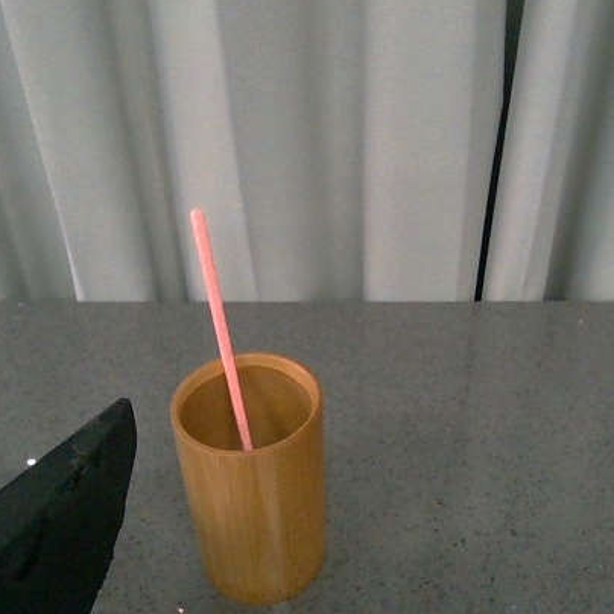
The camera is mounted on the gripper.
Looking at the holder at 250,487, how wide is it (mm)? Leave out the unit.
73
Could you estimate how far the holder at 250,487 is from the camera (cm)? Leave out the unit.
29.8
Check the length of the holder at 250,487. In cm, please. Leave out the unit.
14.5
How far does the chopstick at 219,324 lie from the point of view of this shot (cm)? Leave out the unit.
34.0
